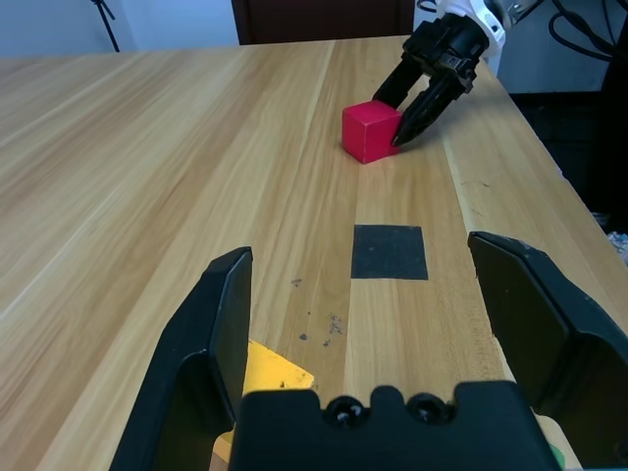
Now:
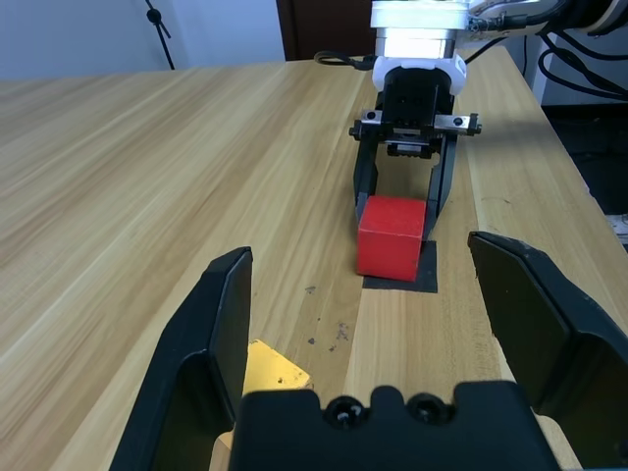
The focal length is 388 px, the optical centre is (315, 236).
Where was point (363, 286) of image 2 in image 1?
[352, 275]
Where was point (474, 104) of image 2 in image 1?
hidden
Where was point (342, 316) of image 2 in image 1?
[333, 308]
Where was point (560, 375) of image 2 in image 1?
on the gripper
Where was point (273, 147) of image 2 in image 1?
[241, 134]
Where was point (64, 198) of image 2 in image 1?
[7, 192]
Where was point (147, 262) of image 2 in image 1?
[112, 260]
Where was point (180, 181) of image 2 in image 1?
[141, 170]
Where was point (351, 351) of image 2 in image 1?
[347, 345]
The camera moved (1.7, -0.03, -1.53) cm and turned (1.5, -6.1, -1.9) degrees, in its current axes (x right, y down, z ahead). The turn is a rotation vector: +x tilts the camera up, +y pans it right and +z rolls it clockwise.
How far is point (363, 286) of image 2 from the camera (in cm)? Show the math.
Same point in image 1: (352, 275)
Lens distortion: small
With the camera's turn undone = (352, 275) rotated by (-1.5, 6.1, 1.9) degrees = (393, 288)
Disparity in x = 393 - 363 = 30 px
Pixels from centre = 393 - 315 = 78 px
Depth = (focal length * move right - pixels from centre * move ahead) / disparity = (388 * 1.7 - 78 * (-1.53)) / 30 = (659.6 - (-119.34)) / 30 = 778.94 / 30 = 26.0 cm
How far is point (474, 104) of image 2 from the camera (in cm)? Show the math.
Same point in image 1: hidden, so can't triangulate
Estimated depth: about 48.0 cm
